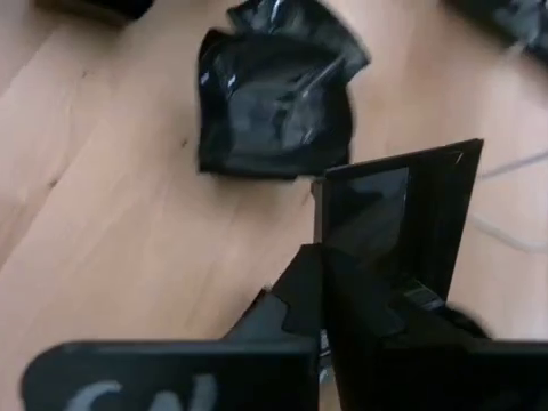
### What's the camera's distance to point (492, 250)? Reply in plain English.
0.308 m from the camera.

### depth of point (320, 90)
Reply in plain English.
Approximately 0.219 m.

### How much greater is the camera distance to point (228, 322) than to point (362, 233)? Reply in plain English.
My estimate is 0.102 m.

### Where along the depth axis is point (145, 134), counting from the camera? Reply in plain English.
Its depth is about 0.223 m.

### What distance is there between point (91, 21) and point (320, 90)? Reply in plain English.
Best guess: 0.147 m.

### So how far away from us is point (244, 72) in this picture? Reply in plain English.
Roughly 0.208 m from the viewpoint.

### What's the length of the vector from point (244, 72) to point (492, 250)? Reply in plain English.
Roughly 0.251 m.

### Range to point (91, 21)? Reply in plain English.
Maybe 0.229 m.

